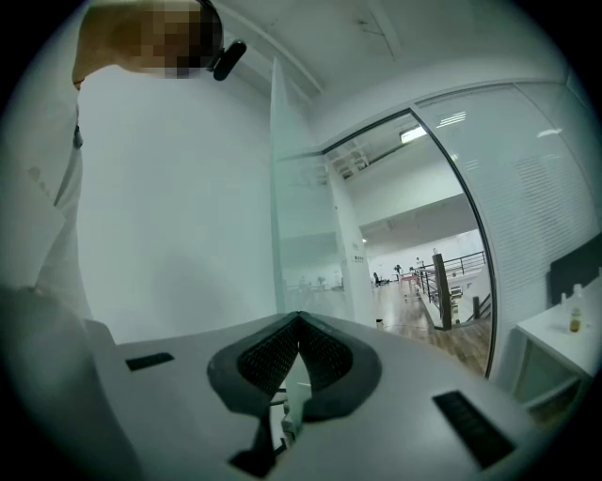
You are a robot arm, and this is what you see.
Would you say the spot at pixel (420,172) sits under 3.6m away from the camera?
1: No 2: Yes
2: Yes

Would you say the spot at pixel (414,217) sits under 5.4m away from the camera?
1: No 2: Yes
2: Yes

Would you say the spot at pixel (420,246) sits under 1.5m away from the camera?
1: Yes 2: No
2: No

